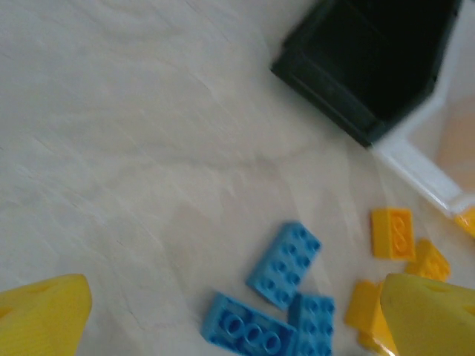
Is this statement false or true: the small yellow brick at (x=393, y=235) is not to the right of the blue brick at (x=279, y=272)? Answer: False.
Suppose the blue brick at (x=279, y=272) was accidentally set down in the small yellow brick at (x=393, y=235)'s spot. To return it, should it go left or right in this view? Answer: Left.
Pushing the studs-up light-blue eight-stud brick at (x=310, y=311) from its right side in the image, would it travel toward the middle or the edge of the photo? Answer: The middle.
